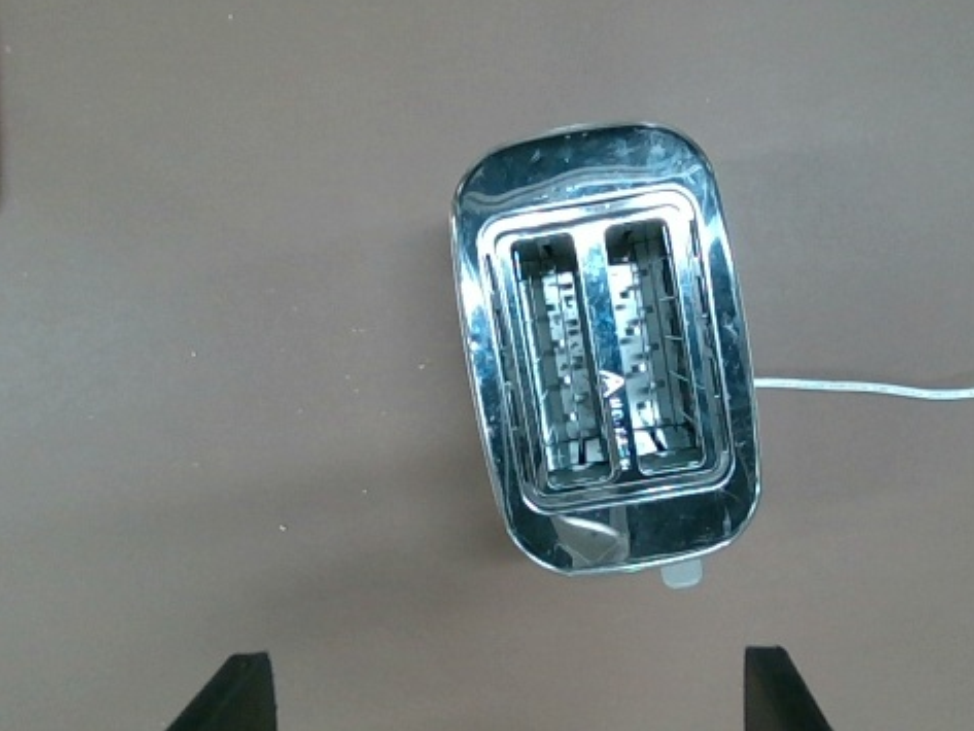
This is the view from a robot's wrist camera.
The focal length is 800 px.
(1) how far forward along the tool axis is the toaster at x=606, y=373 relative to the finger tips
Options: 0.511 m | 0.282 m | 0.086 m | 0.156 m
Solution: 0.282 m
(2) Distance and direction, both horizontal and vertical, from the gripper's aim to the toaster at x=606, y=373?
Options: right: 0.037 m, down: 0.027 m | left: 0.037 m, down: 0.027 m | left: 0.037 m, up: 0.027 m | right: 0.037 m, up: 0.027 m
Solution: right: 0.037 m, up: 0.027 m
